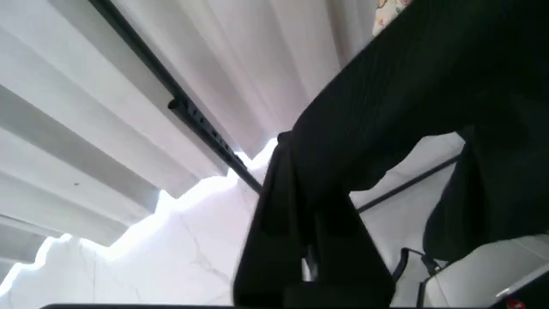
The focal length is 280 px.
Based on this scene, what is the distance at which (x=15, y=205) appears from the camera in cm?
104.5

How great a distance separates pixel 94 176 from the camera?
3.487 feet

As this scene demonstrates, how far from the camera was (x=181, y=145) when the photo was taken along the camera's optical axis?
1.125 meters

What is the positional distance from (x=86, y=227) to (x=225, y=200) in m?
0.653

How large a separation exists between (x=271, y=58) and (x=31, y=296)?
1.466 m

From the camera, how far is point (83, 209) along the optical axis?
1.180 m

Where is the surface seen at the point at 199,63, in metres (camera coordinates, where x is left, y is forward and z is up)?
(0.244, 0.930, 0.303)

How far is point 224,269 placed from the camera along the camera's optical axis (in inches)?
41.38

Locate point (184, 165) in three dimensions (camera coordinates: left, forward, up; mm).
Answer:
(384, 1219, -46)

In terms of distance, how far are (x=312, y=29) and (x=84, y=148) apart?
90.7cm

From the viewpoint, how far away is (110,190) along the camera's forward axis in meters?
1.135

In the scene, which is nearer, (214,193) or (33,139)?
(33,139)

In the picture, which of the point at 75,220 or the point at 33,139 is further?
the point at 75,220

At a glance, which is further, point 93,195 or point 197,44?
point 93,195

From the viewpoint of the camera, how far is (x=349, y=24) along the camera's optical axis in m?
1.012

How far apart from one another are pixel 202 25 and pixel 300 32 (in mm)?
331

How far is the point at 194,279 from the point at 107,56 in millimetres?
824

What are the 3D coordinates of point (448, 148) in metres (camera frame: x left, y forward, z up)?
(-0.645, 1.018, 0.024)

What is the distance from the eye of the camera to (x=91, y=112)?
89.0cm

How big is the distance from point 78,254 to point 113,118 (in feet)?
2.476

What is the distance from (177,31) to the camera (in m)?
0.827
